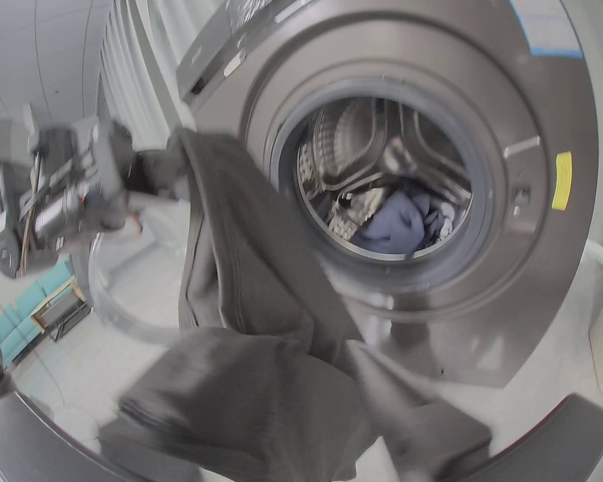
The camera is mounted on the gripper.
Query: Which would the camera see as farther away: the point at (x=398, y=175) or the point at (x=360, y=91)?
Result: the point at (x=398, y=175)
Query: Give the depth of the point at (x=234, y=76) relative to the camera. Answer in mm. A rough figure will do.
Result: around 244 mm
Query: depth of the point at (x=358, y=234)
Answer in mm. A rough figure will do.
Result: around 531 mm
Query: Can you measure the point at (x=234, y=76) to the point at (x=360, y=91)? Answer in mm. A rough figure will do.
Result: around 199 mm
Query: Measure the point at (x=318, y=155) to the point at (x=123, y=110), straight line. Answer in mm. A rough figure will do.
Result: around 2149 mm
